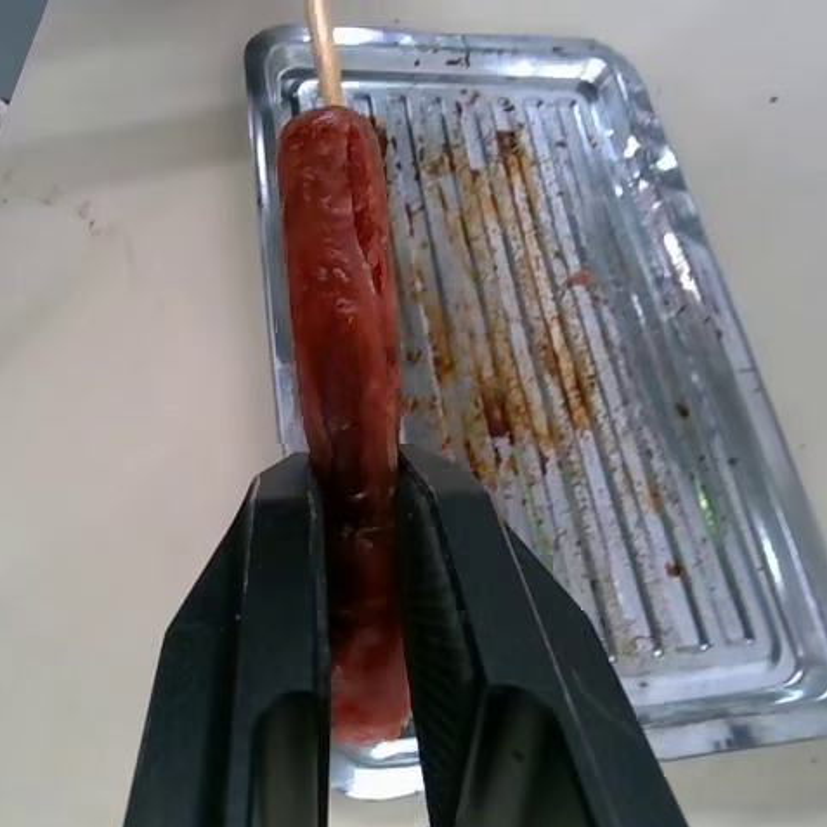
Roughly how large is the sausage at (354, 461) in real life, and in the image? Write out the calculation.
True span ≈ 9.3 cm
Opposite edges: (325, 108), (378, 738)
Span in pixels = sqrt((378 - 325)^2 + (738 - 108)^2) = 632 px
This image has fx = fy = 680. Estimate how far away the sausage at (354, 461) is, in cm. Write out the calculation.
Depth = focal length * true span / span in pixels = 680 * 9.3 / 632 = 10.0 cm
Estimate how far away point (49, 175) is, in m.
0.21
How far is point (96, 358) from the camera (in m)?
0.19
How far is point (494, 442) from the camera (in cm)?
19.5
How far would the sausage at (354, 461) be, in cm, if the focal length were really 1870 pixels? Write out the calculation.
Depth = focal length * true span / span in pixels = 1870 * 9.3 / 632 = 27.5 cm
